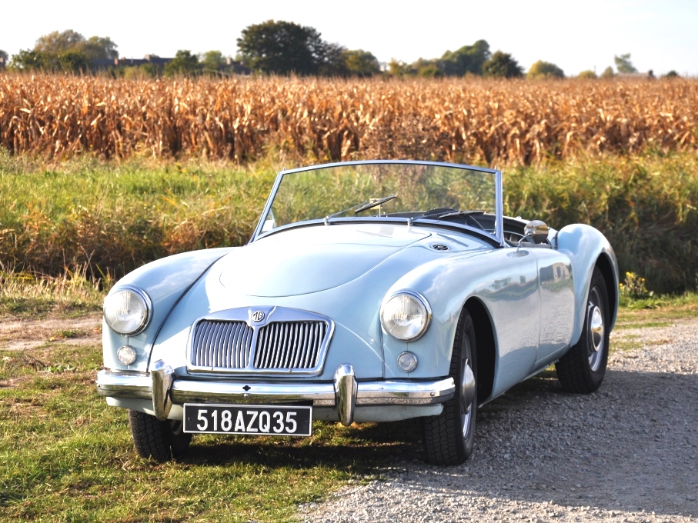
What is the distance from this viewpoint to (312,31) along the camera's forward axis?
59051 millimetres

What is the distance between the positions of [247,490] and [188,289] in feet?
3.39

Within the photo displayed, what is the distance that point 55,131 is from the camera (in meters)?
17.4

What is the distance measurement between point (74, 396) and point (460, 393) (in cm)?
266

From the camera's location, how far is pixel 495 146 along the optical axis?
16659 mm

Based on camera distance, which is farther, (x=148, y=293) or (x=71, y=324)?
(x=71, y=324)

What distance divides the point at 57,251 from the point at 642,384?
728 cm

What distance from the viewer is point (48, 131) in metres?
17.4

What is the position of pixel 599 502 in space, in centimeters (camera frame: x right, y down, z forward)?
(101, 97, 379)

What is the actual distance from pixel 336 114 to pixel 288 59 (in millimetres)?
41448

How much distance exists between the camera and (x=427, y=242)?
4.93 m

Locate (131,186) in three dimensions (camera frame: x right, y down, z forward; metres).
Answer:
(-3.01, -1.04, 13.17)

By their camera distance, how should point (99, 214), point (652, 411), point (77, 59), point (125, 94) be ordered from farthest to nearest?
point (77, 59) → point (125, 94) → point (99, 214) → point (652, 411)

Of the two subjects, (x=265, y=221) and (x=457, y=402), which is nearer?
(x=457, y=402)

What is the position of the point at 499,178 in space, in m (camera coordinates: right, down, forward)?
(0.89, -0.50, 5.64)

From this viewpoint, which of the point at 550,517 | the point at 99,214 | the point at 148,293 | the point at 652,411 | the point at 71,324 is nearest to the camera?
the point at 550,517

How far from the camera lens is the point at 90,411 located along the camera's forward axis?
17.4ft

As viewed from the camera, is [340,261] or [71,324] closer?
[340,261]

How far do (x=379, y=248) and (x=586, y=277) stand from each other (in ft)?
5.90

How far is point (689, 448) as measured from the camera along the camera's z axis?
467 centimetres

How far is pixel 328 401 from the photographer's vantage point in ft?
12.6

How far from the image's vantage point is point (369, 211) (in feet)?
18.5

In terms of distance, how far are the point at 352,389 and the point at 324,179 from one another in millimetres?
2246
